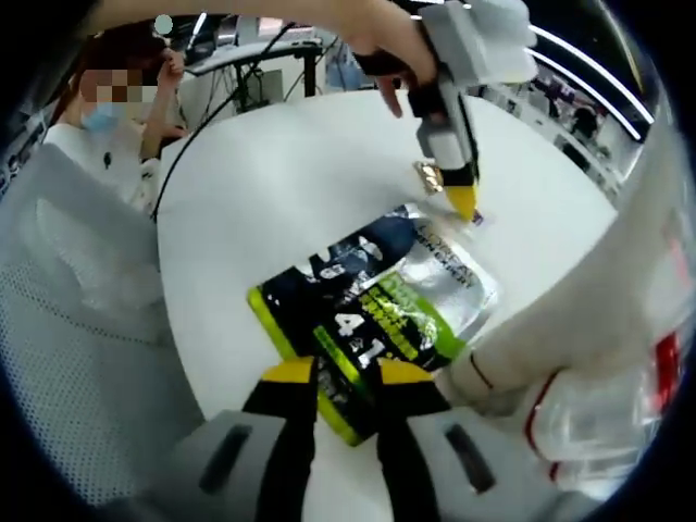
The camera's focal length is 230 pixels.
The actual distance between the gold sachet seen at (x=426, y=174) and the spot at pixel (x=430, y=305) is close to 0.154 m.
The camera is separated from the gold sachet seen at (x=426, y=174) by 0.229 m.
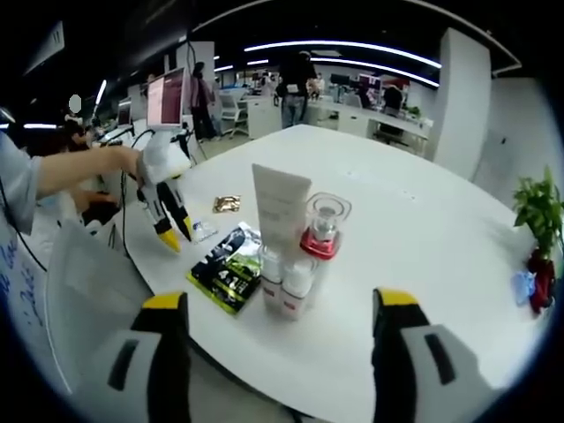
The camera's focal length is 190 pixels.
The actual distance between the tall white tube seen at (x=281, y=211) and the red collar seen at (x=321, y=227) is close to 0.041 m.
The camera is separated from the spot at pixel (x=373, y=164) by 0.640 m.
